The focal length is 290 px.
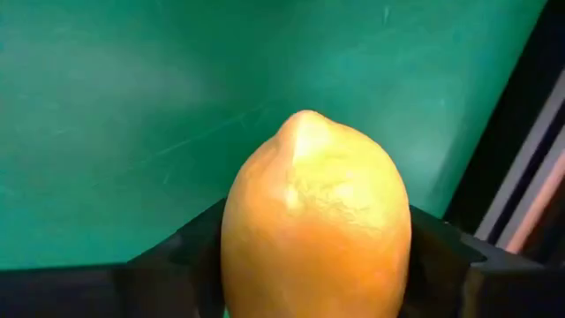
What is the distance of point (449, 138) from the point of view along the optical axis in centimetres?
12.9

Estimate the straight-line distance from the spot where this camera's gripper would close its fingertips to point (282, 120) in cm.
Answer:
3.7

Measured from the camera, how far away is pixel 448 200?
140 mm

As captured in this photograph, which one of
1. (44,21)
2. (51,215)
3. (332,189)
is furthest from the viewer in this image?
(51,215)

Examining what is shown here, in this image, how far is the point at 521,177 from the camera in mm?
121

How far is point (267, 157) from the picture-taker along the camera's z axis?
0.078 m

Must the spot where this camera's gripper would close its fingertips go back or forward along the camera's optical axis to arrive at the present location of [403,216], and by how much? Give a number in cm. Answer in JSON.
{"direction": "back", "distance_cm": 3.4}

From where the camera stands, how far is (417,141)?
127mm

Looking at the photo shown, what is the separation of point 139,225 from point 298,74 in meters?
0.093

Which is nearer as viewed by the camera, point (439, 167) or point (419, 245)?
point (419, 245)

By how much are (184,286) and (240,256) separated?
0.015m

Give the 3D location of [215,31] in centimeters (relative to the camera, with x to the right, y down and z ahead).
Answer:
(-2.6, -4.6, 10.3)

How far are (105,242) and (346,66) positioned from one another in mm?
127

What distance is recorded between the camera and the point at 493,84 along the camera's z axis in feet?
0.404

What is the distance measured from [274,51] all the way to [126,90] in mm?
57

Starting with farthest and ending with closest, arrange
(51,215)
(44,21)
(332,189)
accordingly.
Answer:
(51,215)
(44,21)
(332,189)

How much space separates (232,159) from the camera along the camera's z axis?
0.119m

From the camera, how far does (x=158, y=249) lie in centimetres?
6.6

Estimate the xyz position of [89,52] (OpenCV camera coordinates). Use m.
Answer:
(-0.070, -0.038, 0.100)

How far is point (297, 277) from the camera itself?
0.220ft

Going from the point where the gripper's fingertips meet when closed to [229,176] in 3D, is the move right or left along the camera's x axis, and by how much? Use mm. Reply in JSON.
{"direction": "left", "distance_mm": 35}

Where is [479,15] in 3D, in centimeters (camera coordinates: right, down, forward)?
(7.7, -5.7, 11.3)

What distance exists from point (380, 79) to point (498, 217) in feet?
0.268

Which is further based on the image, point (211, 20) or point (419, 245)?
point (211, 20)

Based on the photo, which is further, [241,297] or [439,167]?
[439,167]

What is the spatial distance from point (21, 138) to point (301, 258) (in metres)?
0.114

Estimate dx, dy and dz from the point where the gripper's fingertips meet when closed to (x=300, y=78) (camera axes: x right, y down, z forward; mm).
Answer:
(-5, -50, 3)
